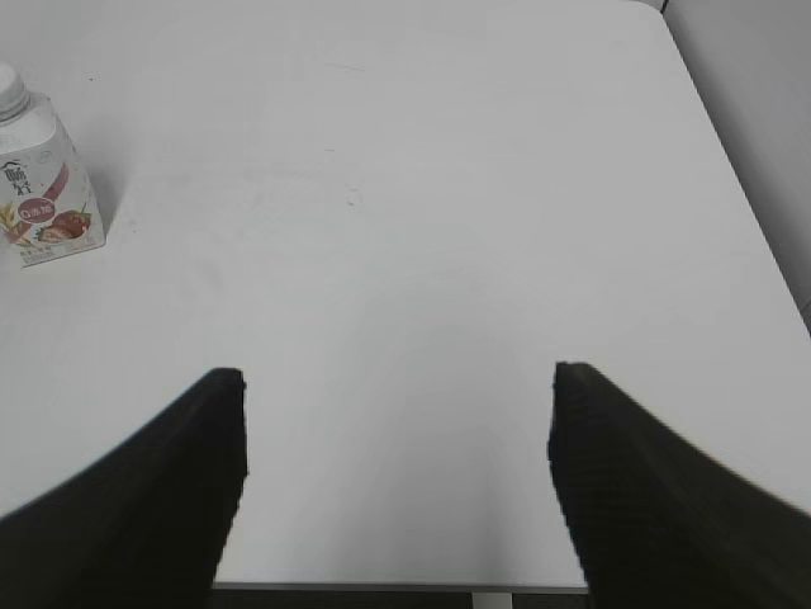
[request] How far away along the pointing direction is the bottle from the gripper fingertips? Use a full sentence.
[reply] In the gripper's forward direction, the gap from the tips to the bottle measures 31.0cm.
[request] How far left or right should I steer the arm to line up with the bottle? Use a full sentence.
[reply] Relative to the jaws, the side-to-side position of the bottle is 22.9cm to the left.
